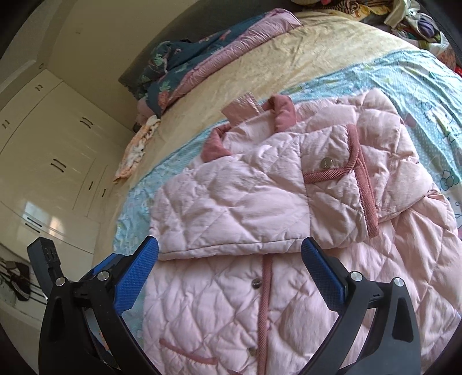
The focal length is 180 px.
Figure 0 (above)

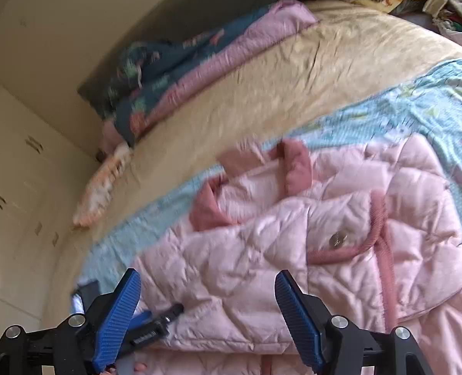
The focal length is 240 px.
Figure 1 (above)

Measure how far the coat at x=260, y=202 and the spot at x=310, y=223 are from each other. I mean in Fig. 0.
About 6.6 centimeters.

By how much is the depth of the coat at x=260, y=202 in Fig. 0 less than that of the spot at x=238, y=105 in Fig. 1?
51.2 centimeters.

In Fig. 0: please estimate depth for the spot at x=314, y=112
About 26.9 centimeters.

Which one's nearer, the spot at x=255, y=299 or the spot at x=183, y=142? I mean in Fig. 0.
The spot at x=255, y=299.

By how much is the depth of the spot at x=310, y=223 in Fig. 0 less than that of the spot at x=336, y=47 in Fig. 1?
42.3 centimeters.

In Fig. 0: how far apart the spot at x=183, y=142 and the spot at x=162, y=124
About 55.7 centimeters.

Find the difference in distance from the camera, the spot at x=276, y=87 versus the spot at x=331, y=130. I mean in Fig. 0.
About 25.0 centimeters.

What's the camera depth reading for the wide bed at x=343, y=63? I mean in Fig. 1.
About 52.3 centimeters.

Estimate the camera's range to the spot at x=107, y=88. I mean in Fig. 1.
About 132.7 centimeters.

